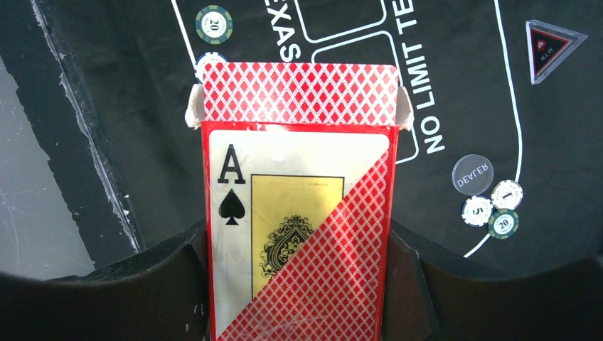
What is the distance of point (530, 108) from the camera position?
0.36 m

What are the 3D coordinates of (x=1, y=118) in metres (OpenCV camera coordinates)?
(-0.329, -0.060, 0.334)

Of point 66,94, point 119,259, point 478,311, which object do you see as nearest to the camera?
point 478,311

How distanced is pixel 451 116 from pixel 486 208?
0.12 m

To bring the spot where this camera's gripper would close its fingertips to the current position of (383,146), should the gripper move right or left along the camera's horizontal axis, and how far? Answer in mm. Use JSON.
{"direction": "right", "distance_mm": 28}

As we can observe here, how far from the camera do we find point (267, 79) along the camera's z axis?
0.10 meters

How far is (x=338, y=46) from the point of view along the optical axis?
1.121 ft

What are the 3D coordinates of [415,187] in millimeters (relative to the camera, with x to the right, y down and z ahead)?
(137, 17, 371)

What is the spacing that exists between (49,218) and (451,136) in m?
0.48

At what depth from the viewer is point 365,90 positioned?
0.10 meters

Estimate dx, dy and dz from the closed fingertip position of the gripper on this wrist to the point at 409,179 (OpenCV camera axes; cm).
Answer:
(13.1, -1.2, 22.0)

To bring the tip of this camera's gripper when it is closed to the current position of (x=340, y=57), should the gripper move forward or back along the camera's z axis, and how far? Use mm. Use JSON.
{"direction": "forward", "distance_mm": 194}

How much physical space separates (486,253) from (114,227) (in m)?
0.46

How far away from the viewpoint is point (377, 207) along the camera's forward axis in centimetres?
10.4

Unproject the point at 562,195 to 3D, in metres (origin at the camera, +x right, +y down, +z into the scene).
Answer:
(0.326, 0.028, 0.382)

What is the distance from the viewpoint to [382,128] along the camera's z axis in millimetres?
100

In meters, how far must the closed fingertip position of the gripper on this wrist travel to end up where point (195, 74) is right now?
0.26

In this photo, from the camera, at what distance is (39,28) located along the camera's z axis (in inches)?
12.68

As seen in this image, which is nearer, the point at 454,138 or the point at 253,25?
the point at 253,25

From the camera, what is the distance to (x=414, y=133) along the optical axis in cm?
36.1

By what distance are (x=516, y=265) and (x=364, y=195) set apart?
402 millimetres

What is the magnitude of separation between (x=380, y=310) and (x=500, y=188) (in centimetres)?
34.4

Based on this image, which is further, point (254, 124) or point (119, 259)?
point (119, 259)

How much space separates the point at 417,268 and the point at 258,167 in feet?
0.19

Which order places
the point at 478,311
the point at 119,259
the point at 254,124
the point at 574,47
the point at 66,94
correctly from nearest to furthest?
the point at 478,311, the point at 254,124, the point at 574,47, the point at 66,94, the point at 119,259

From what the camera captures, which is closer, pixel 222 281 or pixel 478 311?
pixel 478 311

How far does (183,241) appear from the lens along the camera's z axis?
0.324 ft
